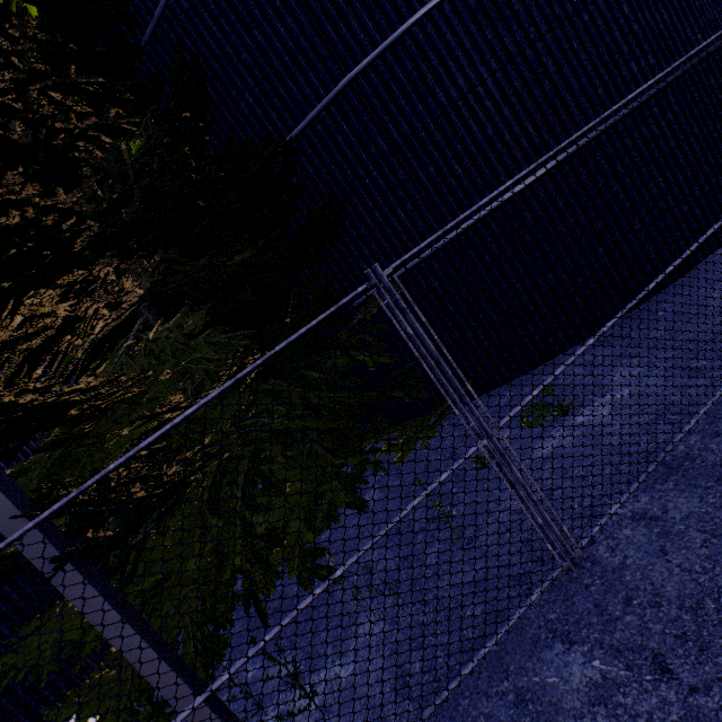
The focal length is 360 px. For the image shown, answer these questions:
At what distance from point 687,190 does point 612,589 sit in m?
6.99

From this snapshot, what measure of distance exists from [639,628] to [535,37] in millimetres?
7793

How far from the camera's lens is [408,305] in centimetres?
703

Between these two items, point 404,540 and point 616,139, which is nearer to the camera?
point 404,540

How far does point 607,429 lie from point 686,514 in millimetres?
1483

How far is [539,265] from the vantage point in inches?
253

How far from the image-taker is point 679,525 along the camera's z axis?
2.98 m

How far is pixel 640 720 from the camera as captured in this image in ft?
7.17

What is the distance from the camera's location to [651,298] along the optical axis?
6.46 m

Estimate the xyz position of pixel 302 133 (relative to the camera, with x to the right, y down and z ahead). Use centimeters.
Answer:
(-104, -406, 645)

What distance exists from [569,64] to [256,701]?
975 centimetres

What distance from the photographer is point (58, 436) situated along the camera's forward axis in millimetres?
3801

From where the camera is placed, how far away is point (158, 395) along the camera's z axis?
460cm

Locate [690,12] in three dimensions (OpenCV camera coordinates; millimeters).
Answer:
(5774, -6089, 6316)

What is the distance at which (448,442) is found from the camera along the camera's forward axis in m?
6.51

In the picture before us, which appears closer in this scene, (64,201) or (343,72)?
(64,201)

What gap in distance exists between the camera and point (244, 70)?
20.8ft

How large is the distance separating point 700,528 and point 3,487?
5.36 m

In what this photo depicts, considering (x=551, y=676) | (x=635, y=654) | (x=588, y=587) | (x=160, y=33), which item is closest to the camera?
(x=635, y=654)

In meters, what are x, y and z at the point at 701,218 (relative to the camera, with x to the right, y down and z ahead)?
(6.03, -2.53, 6.40)

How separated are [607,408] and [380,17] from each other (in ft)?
22.4

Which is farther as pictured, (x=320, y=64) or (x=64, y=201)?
(x=320, y=64)

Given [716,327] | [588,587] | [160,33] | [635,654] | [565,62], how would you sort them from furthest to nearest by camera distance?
1. [160,33]
2. [565,62]
3. [716,327]
4. [588,587]
5. [635,654]
